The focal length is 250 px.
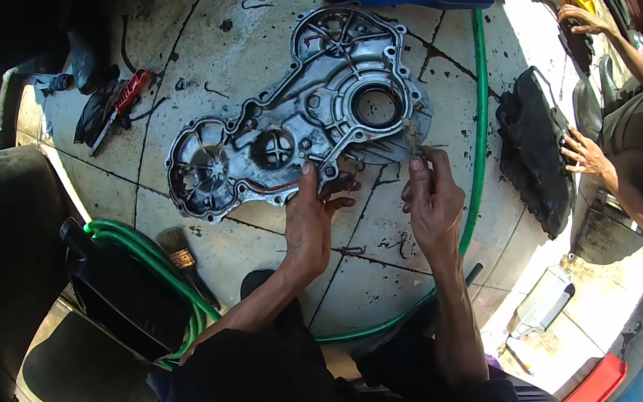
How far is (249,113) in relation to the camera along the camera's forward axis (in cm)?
31.4

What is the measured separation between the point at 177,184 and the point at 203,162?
5.4cm

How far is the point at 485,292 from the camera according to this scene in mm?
527

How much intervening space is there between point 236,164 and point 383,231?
0.271 metres

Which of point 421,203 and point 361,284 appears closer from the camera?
point 421,203

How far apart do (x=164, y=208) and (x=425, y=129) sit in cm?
43.2

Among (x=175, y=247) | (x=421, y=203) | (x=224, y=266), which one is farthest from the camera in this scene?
(x=224, y=266)

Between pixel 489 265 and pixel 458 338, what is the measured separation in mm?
326

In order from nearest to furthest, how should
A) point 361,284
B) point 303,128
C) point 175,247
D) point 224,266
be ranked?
point 303,128, point 175,247, point 224,266, point 361,284

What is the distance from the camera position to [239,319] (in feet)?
0.935

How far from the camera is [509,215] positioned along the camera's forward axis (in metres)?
0.454

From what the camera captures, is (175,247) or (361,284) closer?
(175,247)

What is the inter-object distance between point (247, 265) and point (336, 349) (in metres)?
0.320

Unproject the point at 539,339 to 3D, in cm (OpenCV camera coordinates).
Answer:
(82.5, 52.5, 54.5)

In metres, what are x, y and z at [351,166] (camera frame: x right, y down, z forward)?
(0.047, -0.054, 0.386)

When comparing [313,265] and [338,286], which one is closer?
[313,265]

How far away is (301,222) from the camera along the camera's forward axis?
0.273 meters

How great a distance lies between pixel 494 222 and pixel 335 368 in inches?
20.72

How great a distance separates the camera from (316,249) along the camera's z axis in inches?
11.35

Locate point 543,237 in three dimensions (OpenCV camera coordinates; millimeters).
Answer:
(644, 99, 496)

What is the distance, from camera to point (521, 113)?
34.9 centimetres

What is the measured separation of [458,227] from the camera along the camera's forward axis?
26.9cm

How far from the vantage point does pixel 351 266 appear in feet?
1.463
